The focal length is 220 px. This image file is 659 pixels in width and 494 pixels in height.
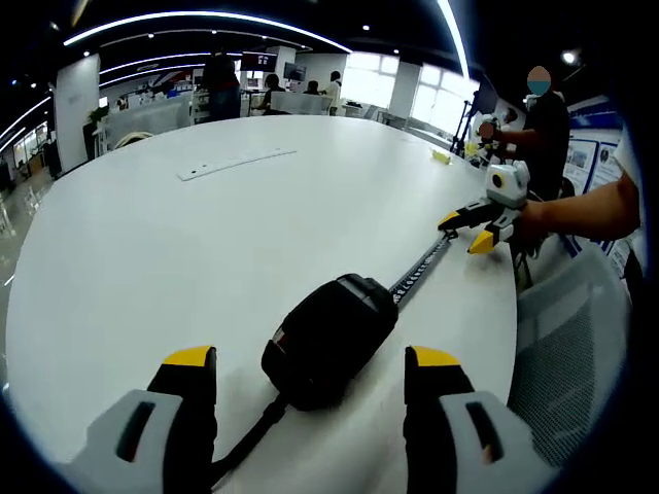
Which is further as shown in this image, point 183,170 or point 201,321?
point 183,170

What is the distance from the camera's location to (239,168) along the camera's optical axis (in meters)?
0.39

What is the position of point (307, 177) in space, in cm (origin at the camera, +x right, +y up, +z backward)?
(-2.6, 14.3, -39.7)

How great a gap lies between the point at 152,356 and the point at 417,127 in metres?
5.89

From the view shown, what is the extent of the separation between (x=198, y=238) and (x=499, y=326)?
0.40 metres

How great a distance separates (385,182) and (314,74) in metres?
6.80

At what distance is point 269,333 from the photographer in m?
0.16

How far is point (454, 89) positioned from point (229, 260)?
623.4 cm

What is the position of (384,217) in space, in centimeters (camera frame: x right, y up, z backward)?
(10.2, 5.5, -33.3)

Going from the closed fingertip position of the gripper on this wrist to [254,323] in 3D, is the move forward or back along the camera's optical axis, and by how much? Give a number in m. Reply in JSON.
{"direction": "forward", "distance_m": 0.052}

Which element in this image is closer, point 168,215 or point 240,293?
point 240,293

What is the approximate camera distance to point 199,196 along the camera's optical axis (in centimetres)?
29.5

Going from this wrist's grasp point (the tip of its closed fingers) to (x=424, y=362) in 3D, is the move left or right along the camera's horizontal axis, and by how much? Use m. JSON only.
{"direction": "right", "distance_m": 0.042}

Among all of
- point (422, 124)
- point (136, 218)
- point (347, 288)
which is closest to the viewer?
point (347, 288)

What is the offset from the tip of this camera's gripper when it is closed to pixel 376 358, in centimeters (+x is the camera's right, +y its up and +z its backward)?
(4.3, -3.1, -4.6)

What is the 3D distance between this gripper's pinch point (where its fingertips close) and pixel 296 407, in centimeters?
5.1

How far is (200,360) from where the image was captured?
81mm

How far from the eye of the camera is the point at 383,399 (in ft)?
0.44

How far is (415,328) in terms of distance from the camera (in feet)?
0.62

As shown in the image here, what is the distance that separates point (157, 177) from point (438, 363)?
1.646 ft

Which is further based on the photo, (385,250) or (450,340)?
(385,250)

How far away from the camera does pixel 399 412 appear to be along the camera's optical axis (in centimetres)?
12.6

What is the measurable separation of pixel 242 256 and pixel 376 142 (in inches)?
32.68

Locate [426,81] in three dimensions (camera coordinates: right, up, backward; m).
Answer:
(2.724, 4.378, -3.761)

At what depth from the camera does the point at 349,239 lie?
275mm

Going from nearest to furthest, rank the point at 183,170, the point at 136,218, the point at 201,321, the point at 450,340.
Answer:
the point at 201,321, the point at 450,340, the point at 136,218, the point at 183,170

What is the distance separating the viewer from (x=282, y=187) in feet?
1.14
